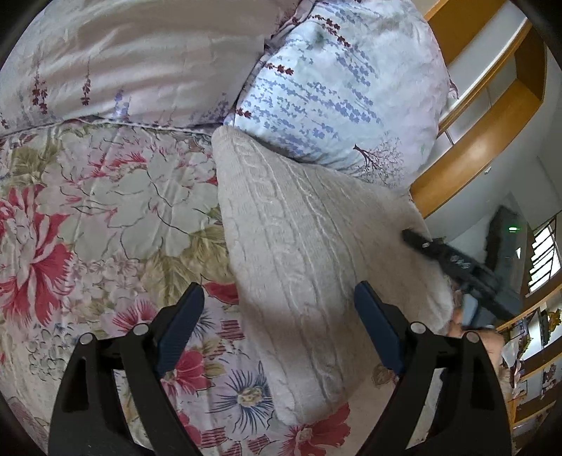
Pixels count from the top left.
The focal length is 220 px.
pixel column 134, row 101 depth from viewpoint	0.143 m
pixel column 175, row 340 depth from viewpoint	0.073 m
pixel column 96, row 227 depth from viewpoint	0.107 m
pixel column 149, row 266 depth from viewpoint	0.118 m
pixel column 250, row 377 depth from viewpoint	0.111 m
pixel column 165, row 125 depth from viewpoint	0.188 m
